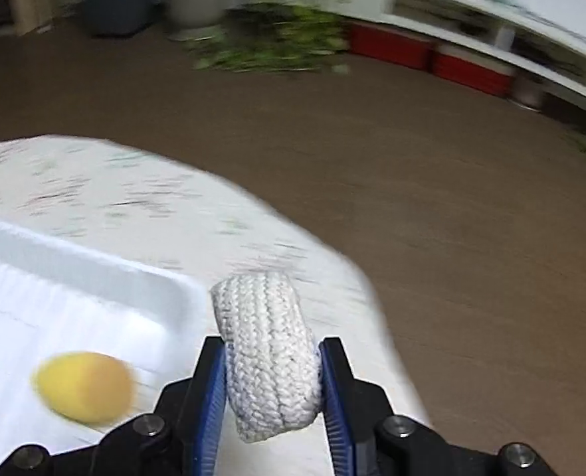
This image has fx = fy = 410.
What's the distance from my viewpoint to the spot at (305, 143)? Report lengths in millimetres.

1169 millimeters

What's the depth of the spot at (353, 460) in this frame? Report lengths in millimetres.

69 millimeters

What distance separates the spot at (553, 413) from the camera? Report lengths in millimetres.

684 millimeters

Give me the range from the camera to the spot at (454, 18). Report lengths in millimetres.

1529 millimeters

Between the spot at (387, 22) and the spot at (462, 397), which is further from where the shot was taken?

the spot at (387, 22)

How far off is the spot at (476, 371) from whoever took this picture? Report lengths in millimetres.

745 millimeters

Between the spot at (454, 18) and the spot at (476, 371), what's the distance? Report lengths in millimetres.

1514 millimeters

